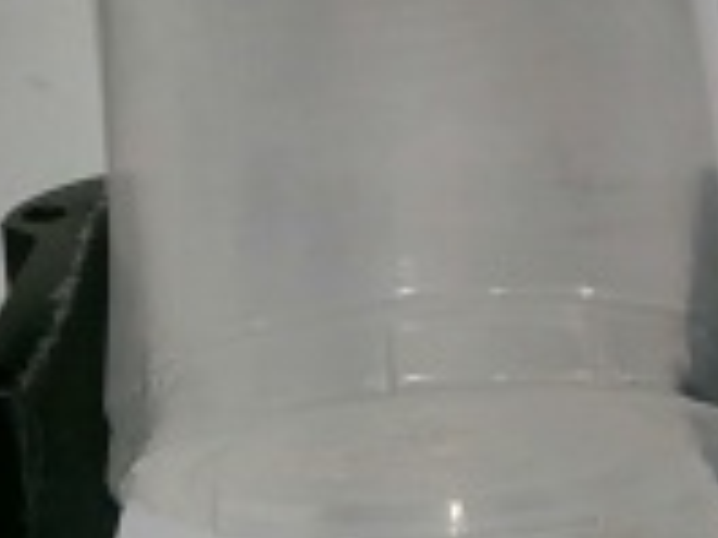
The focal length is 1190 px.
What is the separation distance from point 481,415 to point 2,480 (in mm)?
33

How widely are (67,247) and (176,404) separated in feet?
0.058

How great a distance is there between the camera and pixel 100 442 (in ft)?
0.304

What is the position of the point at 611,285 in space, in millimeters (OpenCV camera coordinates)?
(18, 1, 86)

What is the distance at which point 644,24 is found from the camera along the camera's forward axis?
0.092m

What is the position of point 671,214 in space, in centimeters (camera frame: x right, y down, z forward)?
(2.3, -0.4, 8.9)

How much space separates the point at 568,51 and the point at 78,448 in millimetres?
47

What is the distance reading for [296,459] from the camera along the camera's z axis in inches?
3.52

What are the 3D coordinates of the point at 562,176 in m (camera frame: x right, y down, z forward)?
(0.015, -0.007, 0.086)

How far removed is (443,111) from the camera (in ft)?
0.278

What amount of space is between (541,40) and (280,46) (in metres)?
0.019

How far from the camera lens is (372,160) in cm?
8.4

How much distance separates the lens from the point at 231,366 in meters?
0.085

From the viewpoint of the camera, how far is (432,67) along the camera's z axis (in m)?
0.085

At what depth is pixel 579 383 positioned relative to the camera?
83 mm

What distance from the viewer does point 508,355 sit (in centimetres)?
8.2
